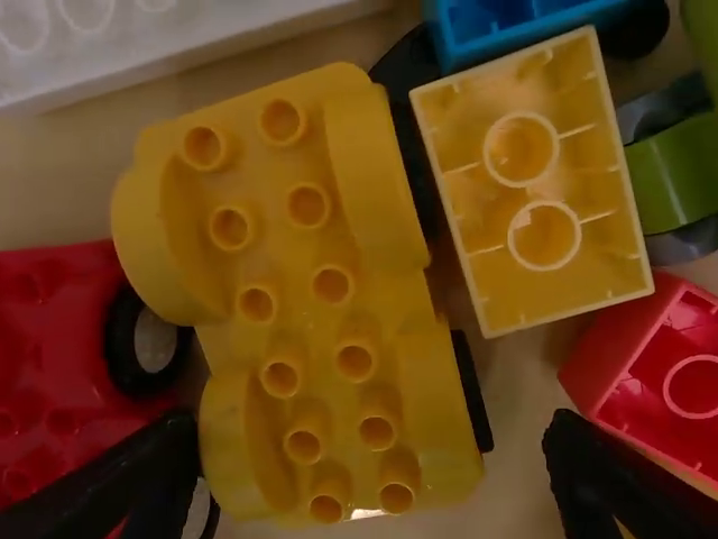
The estimated depth of the black tyre located at (145, 343) from the camera is 10.2 cm.
Between point (376, 400) and point (506, 420), the one that comes first in depth is point (376, 400).
In camera coordinates, the red vehicle located at (51, 381) has a depth of 9.3 cm.
The distance from the camera to point (173, 116) is 10.7 cm.
